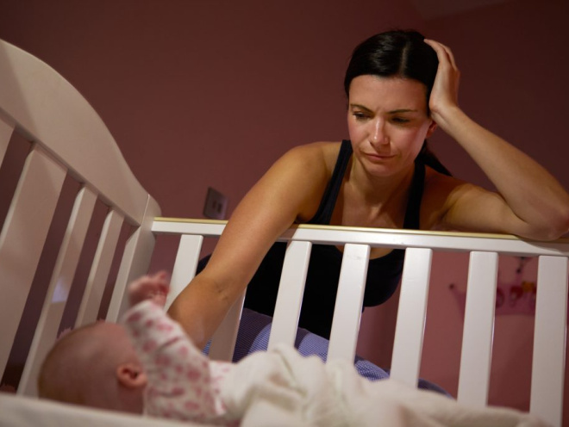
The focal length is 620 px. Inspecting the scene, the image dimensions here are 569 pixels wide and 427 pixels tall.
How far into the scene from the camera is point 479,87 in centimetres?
272

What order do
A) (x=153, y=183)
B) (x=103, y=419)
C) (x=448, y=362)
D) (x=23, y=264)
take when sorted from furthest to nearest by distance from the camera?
(x=448, y=362) → (x=153, y=183) → (x=23, y=264) → (x=103, y=419)

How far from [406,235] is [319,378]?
0.57 metres

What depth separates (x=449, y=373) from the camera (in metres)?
2.48

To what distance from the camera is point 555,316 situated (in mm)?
996

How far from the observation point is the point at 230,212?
2.04 m

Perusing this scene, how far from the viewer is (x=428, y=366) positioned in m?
2.53

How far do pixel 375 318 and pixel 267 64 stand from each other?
119cm

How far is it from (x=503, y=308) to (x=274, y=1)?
145 centimetres

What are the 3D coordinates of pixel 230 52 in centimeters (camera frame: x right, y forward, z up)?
(-17, 201, 52)

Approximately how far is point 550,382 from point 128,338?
67cm

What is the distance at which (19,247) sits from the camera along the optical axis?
91 centimetres

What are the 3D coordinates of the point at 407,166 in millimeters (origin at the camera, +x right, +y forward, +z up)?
(238, 1206, 91)

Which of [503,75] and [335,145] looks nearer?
[335,145]

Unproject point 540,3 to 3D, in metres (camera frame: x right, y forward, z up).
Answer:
(1.12, 2.73, 0.92)

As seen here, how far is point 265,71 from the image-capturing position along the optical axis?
84.4 inches

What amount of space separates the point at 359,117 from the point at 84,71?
763mm

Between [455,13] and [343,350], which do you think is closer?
[343,350]

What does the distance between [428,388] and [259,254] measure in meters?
0.39

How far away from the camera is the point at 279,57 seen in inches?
87.2

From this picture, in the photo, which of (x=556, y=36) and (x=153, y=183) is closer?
(x=153, y=183)

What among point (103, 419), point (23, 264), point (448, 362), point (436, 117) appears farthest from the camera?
point (448, 362)

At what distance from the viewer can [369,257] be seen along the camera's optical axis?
3.91 ft
